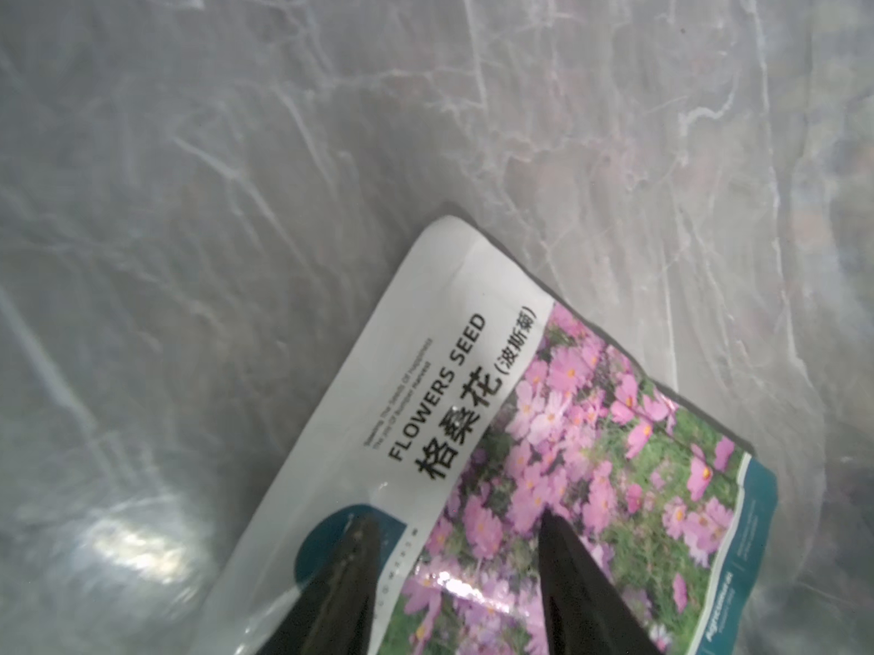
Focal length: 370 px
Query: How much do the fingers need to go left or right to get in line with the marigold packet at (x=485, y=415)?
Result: Around 0.5 centimetres right.
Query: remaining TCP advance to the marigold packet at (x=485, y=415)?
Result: 2.3 centimetres from the fingertips.
